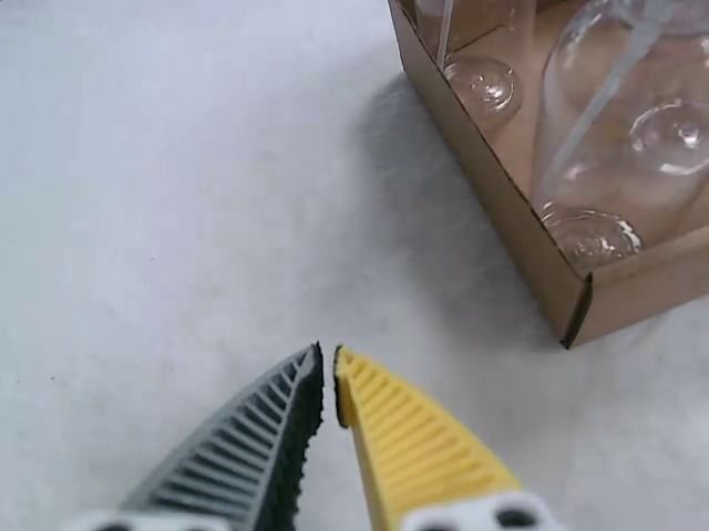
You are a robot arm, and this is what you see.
Say how far point (585, 428) is from point (284, 42). Use centimeters. Write numbers in words.
Answer: Twenty-three centimetres
Is the separation between point (677, 174) and the camera under 9 centimetres?
Answer: No
Need to know if point (460, 304) is further from the camera than point (585, 428).
Answer: Yes
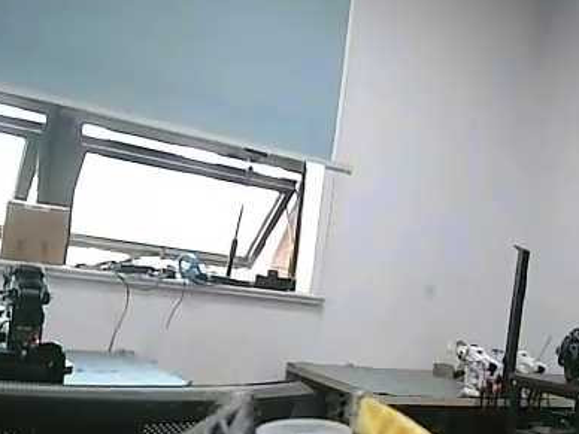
Say how far point (182, 313) is from point (488, 318). Use centimeters. Write numbers in words.
Answer: One hundred forty-one centimetres
Is the separation between point (526, 69) and the camera under 200 centimetres?
Answer: No
Need to know if point (51, 121) is further from the camera than point (430, 179).
Answer: No
